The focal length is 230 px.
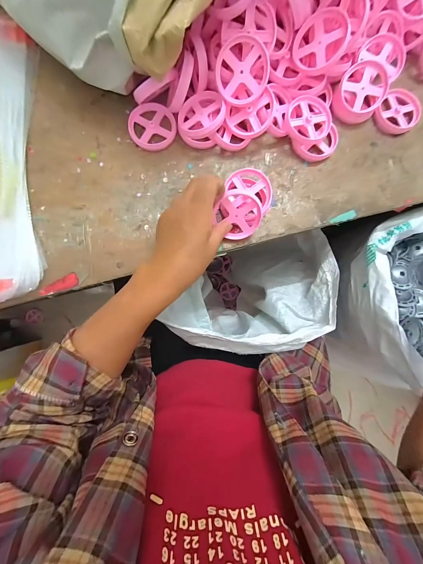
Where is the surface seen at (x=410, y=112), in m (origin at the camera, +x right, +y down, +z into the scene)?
(0.298, -0.254, 0.338)

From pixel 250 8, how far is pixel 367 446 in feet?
1.567

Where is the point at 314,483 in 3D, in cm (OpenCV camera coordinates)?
(8.1, 15.8, 17.7)

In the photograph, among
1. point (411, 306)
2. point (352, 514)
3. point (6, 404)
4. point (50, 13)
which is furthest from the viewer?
point (411, 306)

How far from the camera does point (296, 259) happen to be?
0.523 meters

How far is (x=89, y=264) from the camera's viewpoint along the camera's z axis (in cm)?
29.6

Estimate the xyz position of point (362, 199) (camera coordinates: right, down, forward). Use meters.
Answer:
(0.219, -0.120, 0.328)

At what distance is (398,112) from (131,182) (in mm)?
408

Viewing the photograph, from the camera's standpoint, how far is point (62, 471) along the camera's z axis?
191 millimetres

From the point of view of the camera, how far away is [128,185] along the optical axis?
12.25 inches

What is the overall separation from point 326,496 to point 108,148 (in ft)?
1.447

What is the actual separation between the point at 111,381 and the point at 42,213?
0.239 meters

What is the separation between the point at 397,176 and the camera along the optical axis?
0.339m

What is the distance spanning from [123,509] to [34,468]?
81 millimetres

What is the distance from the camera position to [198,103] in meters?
0.306

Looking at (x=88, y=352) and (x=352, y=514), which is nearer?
(x=352, y=514)

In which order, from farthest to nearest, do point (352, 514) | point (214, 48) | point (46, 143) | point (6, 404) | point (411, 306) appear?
point (411, 306), point (46, 143), point (214, 48), point (6, 404), point (352, 514)

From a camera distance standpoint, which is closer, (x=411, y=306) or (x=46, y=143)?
(x=46, y=143)

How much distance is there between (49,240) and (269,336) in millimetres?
343

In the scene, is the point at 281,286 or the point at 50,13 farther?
the point at 281,286

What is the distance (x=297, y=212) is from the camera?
320 millimetres

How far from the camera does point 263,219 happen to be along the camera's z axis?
31.8 centimetres

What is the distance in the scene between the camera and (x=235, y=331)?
493mm
